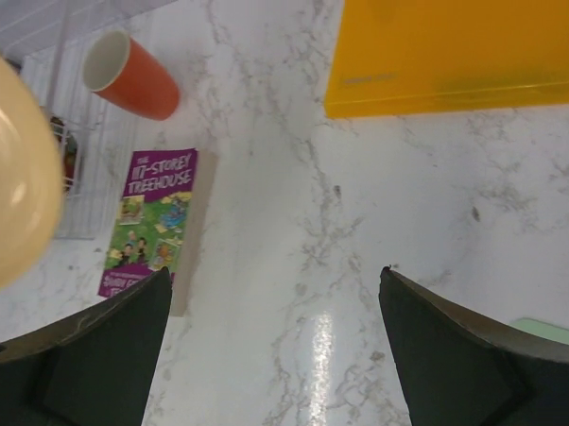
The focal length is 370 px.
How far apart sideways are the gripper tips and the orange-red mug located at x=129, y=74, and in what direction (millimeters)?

left: 170 millimeters

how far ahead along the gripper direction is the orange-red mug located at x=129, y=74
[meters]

0.335 meters

